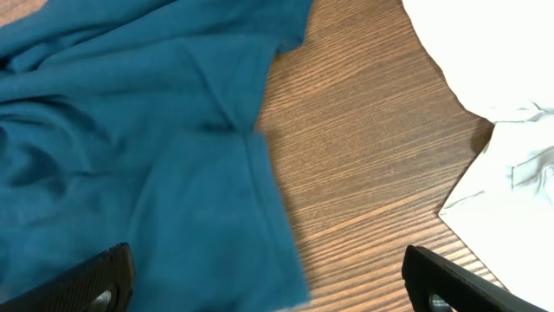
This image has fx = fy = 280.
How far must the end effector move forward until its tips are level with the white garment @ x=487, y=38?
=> Something like 18.6 cm.
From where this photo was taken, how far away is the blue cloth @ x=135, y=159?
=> It's 28.0 cm away.
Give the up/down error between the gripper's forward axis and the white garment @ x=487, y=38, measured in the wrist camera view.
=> 6.3 cm up in the tool frame.
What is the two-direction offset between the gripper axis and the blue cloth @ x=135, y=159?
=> It's 14.0 cm to the left and 4.9 cm down in the gripper's frame.
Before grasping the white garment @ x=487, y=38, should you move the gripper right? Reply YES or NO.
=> YES
